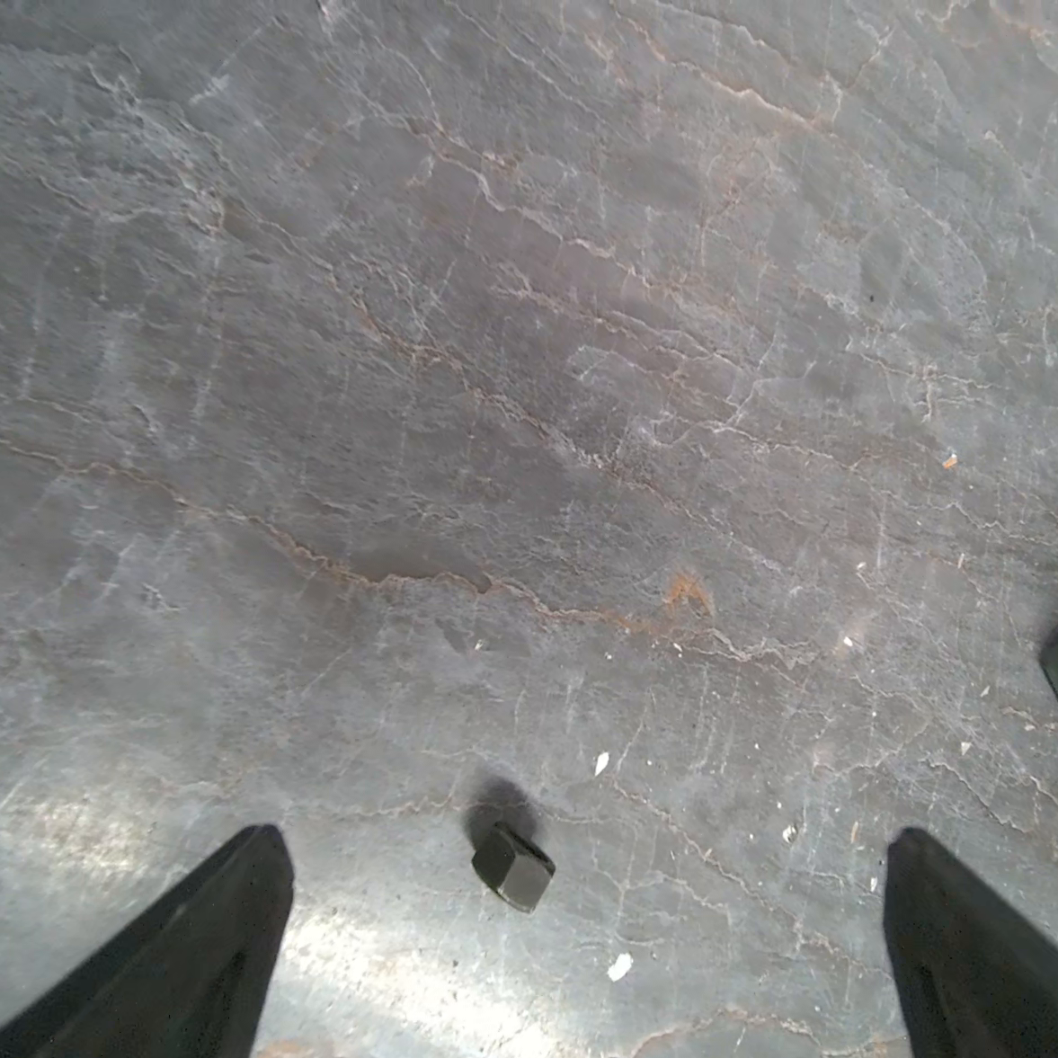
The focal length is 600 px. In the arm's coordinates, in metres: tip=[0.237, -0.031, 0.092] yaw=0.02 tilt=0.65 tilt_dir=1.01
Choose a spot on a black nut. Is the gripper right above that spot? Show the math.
Black nut: pixel (511, 863)
Where the gripper would land: (457, 729)
Error right in the image ~ 0.010 m
Error up in the image ~ -0.029 m
Image right, in the arm's axes = (cos(yaw), sin(yaw)) = (cos(0.02), sin(0.02)) = (1.000, 0.020)
Image up, in the arm's axes = (-sin(yaw), cos(yaw)) = (-0.020, 1.000)
Move = error right * image right + error up * image up = 0.010 * (1.000, 0.020) + (-0.029) * (-0.020, 1.000) = (0.011, -0.029) m
New position = tip + move = (0.237, -0.031) + (0.011, -0.029) = (0.248, -0.060) m
Distance to move = sqrt(0.011**2 + (-0.029)**2) = 0.031 m
Lined up (within 0.02 m)? 0.031 >= 0.02, so no
